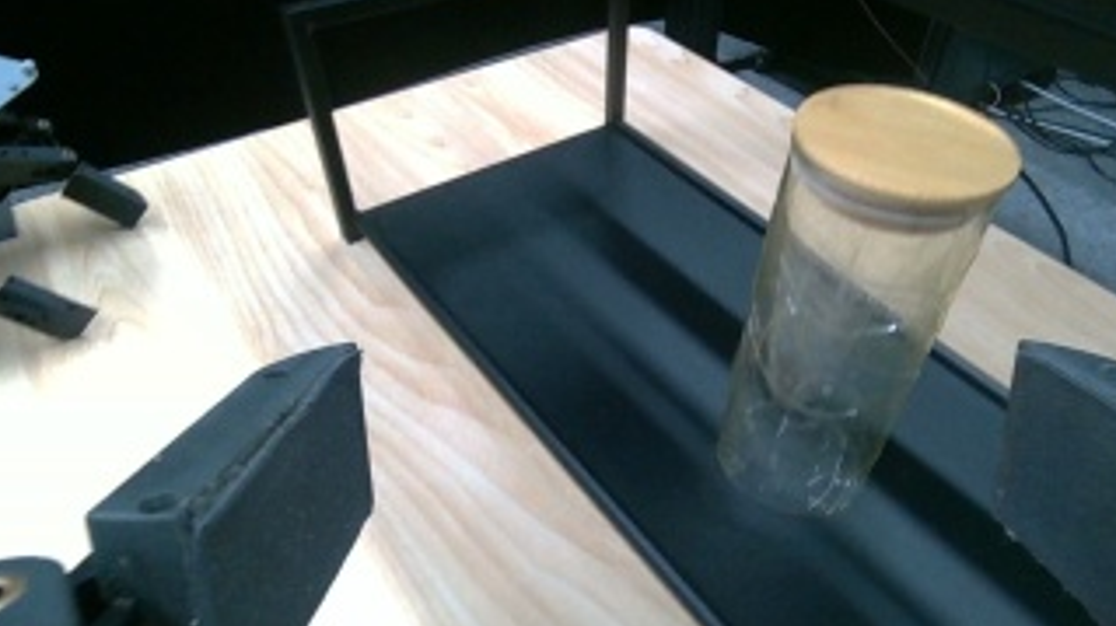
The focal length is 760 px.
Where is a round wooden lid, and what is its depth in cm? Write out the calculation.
Pixel: (914, 155)
Edges: (795, 148), (1016, 148)
Apparent size = 1016 - 795 = 221 px
Real size ~ 6.8 cm
Depth = focal length * real size / apparent size = 760 * 6.8 / 221 = 23.4 cm
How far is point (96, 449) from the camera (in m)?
0.344
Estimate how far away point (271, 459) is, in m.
0.072
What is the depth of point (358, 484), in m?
0.094
